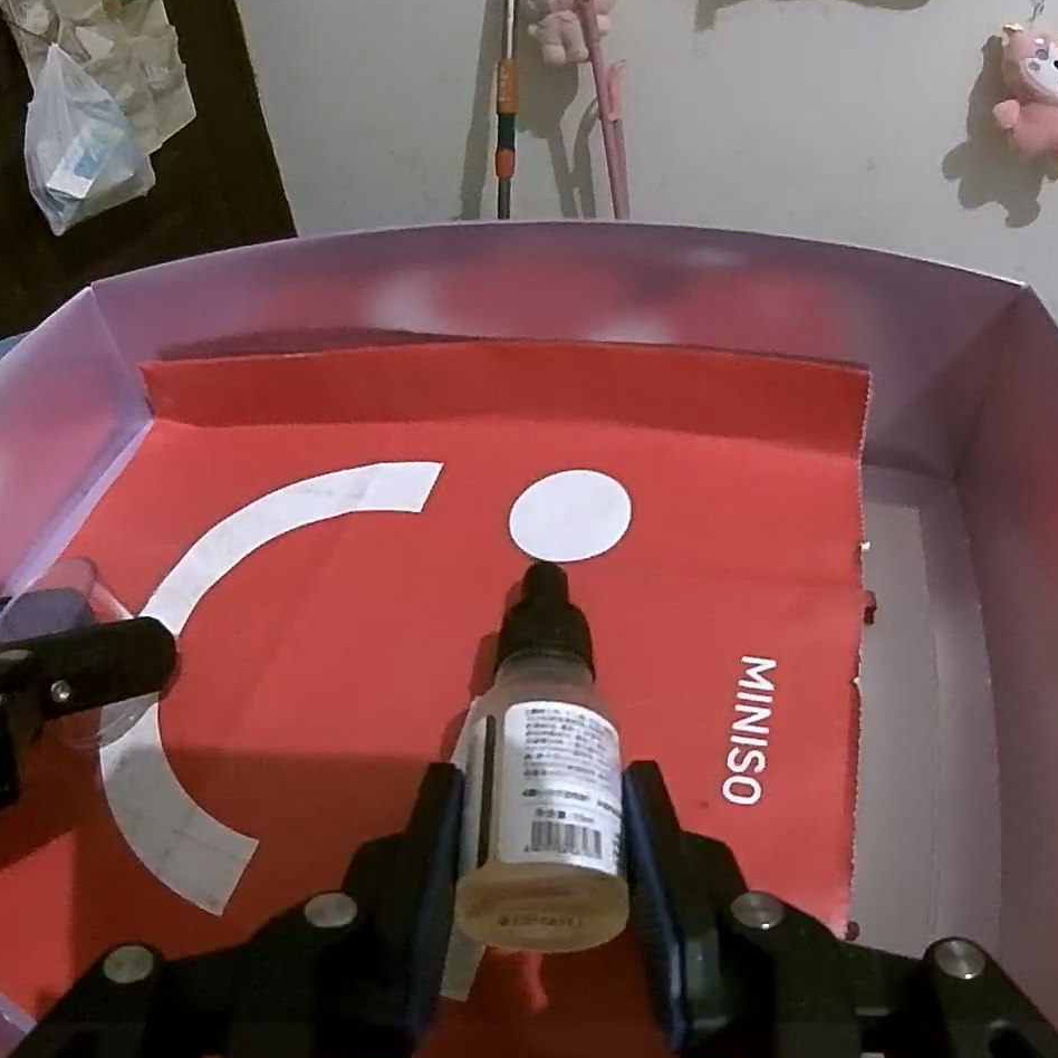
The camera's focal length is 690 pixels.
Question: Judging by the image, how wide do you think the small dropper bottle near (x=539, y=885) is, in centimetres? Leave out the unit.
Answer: 2.5

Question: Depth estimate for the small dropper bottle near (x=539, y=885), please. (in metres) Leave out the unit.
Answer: 0.093

